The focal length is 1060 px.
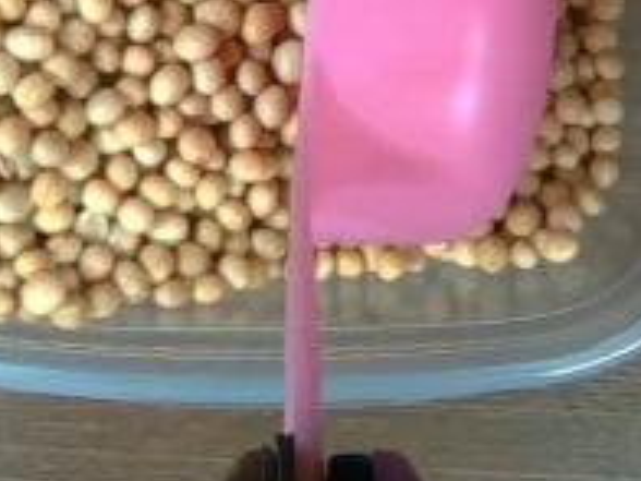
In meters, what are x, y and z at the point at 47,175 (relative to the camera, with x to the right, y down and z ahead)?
(-0.046, -0.011, 0.181)

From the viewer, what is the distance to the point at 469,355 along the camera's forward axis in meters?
0.180

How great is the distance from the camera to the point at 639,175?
0.643ft

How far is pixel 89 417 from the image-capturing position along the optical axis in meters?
0.256

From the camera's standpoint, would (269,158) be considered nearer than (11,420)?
Yes

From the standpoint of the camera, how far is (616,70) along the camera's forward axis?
20.3cm

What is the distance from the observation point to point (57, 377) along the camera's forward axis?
0.580ft

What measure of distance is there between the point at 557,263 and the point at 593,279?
11 mm

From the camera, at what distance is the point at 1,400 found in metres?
0.255

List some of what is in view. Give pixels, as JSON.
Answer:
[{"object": "pink scoop", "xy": [433, 17]}]

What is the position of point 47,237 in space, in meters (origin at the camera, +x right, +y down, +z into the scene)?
(-0.047, -0.001, 0.186)

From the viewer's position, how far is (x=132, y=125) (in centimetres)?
18.4

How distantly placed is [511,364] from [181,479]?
10.9 centimetres

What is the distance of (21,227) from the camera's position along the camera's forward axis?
182mm

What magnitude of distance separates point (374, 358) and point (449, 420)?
84 mm
